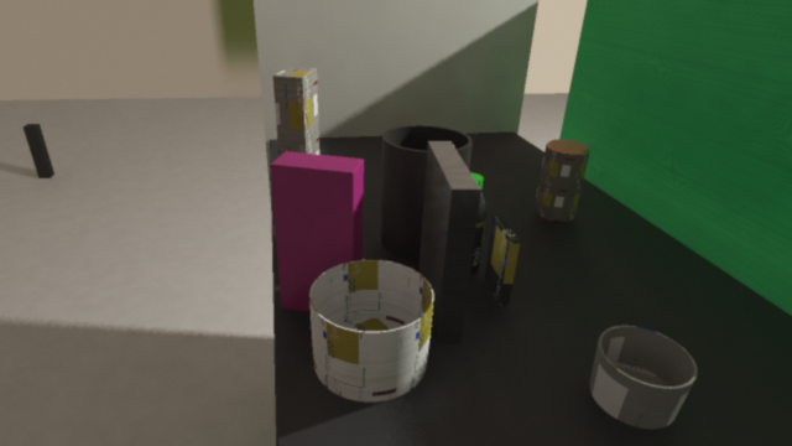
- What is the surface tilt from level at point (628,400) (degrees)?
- around 87 deg
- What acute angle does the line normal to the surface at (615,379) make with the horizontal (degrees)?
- around 3 deg
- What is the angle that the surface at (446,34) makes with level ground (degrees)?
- around 90 deg
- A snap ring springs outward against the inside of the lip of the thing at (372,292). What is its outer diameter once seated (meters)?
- around 0.11 m
